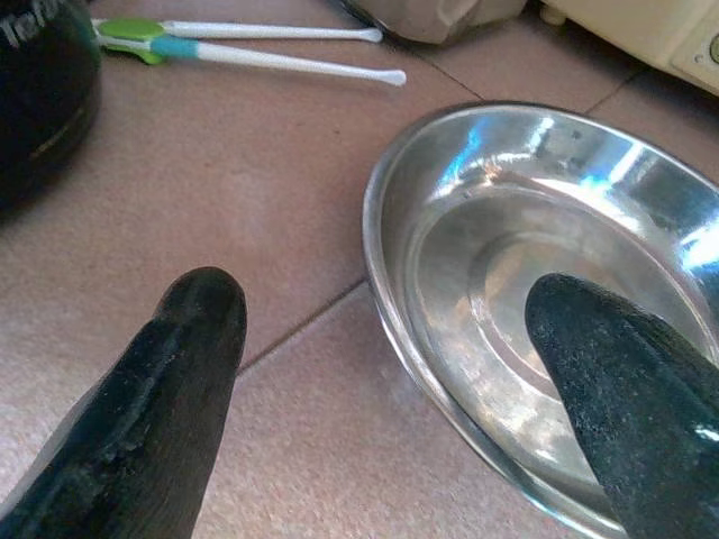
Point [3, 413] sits 11.8 cm from the camera.
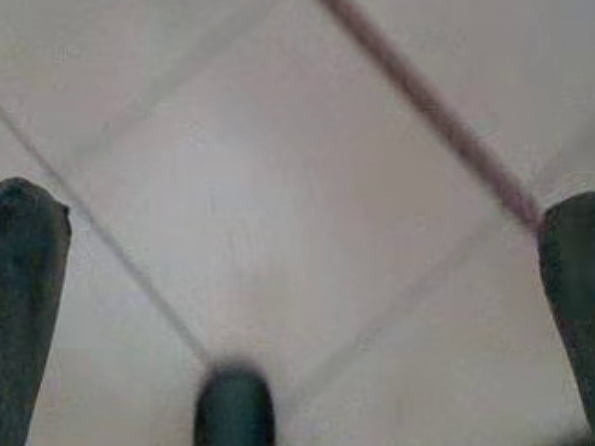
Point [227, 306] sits 65.8 cm from the camera.
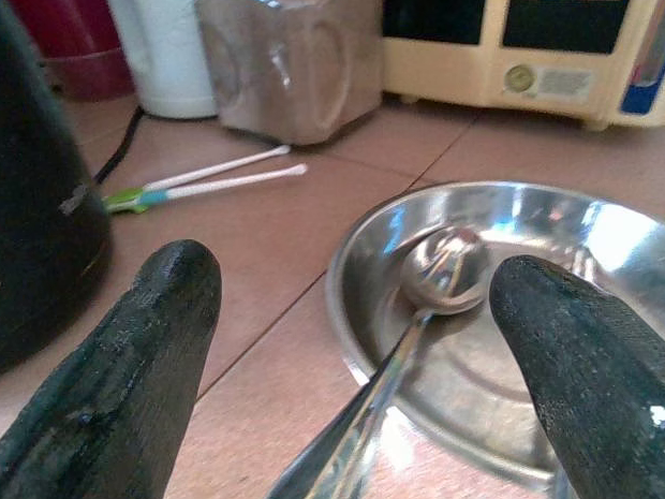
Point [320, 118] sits 31.0 cm from the camera.
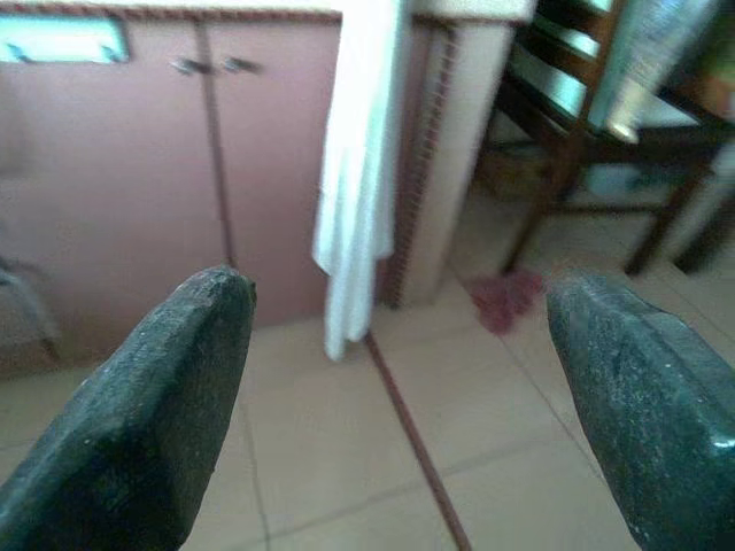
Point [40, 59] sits 57.3 cm from the camera.
